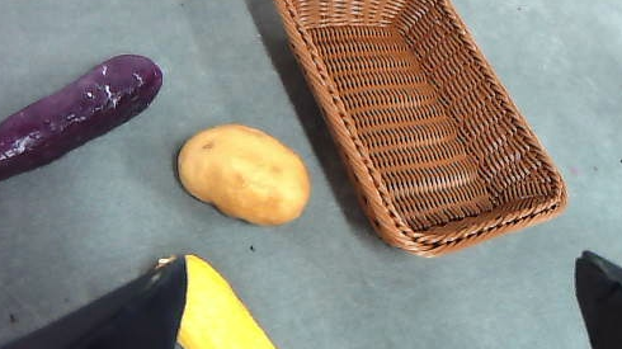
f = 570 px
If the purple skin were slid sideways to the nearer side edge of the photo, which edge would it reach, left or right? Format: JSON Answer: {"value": "left"}
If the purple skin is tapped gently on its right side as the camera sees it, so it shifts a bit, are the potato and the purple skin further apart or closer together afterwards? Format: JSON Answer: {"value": "further apart"}
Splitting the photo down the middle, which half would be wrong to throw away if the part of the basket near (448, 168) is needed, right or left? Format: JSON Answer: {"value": "right"}
